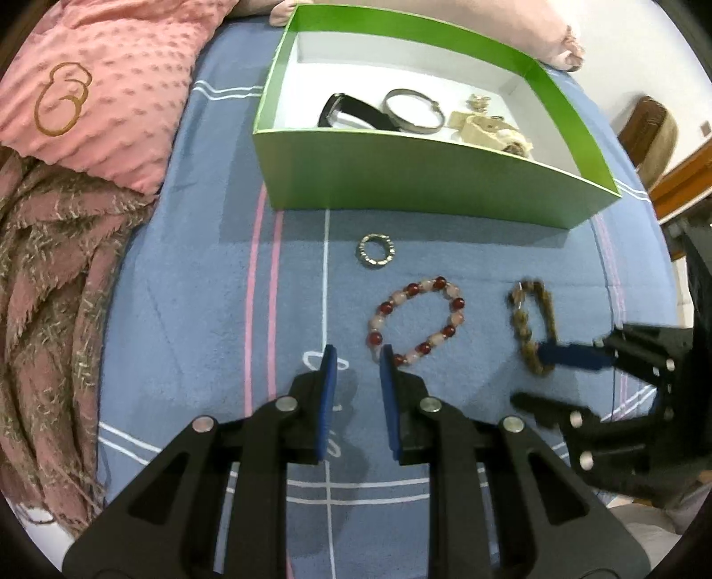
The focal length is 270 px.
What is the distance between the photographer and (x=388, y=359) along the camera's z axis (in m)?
0.11

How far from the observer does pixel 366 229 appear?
0.576ft

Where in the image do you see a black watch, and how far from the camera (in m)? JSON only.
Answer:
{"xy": [356, 107], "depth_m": 0.184}

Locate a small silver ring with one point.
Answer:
(365, 258)

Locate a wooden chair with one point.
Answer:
(645, 129)

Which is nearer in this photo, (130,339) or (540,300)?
(130,339)

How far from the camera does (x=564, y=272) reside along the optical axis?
192mm

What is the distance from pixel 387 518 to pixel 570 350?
164 millimetres

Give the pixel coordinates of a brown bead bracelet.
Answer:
(518, 316)

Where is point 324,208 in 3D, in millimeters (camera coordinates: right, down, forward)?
(-20, -50, 174)

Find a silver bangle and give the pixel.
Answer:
(414, 127)

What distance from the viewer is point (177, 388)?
0.13 meters

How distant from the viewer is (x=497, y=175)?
13.6 cm

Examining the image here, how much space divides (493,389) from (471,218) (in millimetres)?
124

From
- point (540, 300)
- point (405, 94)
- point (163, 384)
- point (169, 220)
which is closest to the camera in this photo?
point (163, 384)

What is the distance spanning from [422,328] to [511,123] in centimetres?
25.8

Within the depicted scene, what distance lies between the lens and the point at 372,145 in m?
0.12

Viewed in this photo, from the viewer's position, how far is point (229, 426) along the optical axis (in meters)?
0.07

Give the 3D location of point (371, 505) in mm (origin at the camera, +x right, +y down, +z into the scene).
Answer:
(10, 137, 130)

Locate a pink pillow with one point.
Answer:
[111,89]

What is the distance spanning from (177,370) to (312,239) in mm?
120

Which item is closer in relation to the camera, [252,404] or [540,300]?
[252,404]

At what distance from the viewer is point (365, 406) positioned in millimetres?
148
